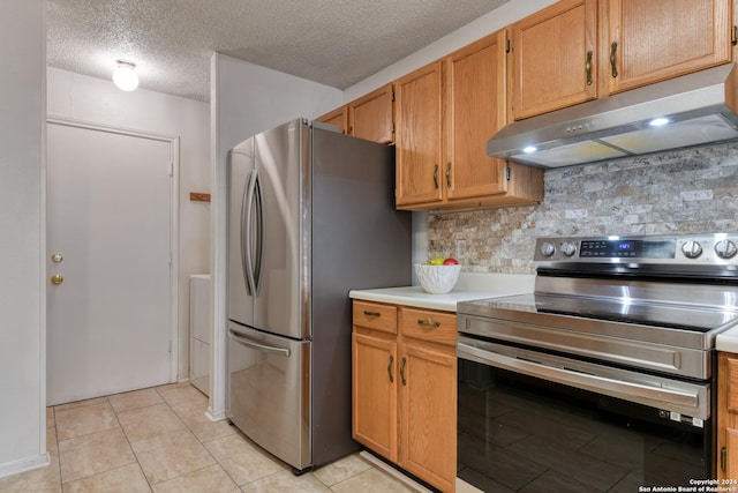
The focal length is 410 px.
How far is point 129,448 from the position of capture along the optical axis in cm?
233

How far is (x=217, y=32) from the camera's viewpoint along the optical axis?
2.53 m

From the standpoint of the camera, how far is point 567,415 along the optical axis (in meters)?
1.33

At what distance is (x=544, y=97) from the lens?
1.75 m

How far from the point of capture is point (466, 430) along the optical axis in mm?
1651

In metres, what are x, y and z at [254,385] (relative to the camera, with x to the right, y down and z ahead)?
(-0.67, 0.81, 2.38)

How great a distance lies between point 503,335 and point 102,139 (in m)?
3.31

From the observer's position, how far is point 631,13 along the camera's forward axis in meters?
1.50

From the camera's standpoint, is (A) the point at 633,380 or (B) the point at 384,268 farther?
(B) the point at 384,268

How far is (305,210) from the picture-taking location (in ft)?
6.90

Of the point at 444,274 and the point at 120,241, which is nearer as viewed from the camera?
the point at 444,274

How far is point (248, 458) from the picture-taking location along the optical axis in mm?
2223

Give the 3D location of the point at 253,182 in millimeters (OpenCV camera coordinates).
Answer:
(-682, -373, 2404)

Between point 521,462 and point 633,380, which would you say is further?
point 521,462

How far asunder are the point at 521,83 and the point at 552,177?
0.50 m

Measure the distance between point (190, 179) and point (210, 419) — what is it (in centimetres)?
204

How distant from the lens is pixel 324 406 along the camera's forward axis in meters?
2.16

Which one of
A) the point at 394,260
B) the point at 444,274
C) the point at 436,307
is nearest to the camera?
the point at 436,307

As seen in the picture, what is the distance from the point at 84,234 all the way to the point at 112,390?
1.24m

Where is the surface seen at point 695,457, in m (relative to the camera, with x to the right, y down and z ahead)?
(0.86, 0.55, 1.07)

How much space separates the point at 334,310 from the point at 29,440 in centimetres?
170

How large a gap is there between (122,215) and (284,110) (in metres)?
1.56

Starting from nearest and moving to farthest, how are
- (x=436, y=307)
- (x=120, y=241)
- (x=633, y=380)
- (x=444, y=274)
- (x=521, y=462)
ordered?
(x=633, y=380), (x=521, y=462), (x=436, y=307), (x=444, y=274), (x=120, y=241)
